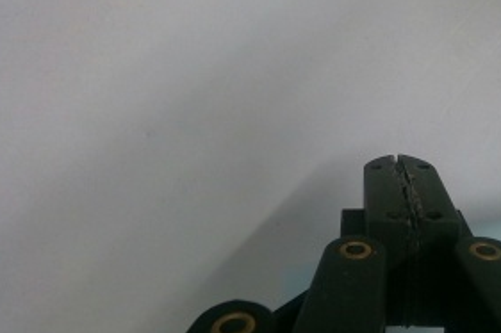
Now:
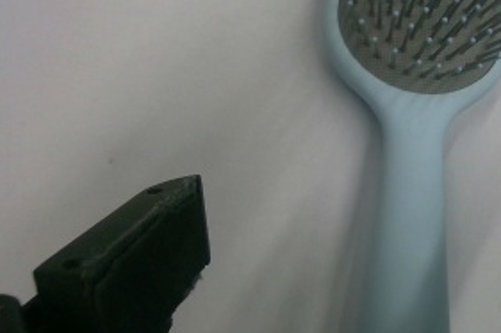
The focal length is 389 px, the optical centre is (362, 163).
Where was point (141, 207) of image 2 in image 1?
on the gripper
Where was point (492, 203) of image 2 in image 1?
out of view
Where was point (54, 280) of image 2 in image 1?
on the gripper
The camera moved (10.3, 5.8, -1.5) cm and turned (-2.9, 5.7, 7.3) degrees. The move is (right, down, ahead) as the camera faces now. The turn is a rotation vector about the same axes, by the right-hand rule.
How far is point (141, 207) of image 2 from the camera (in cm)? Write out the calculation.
Same point in image 1: it moves with the camera, so can't triangulate
Depth by eye ~ 7.1 cm
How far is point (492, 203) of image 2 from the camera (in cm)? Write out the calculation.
Same point in image 1: out of view, so can't triangulate
Depth by eye ~ 14.5 cm
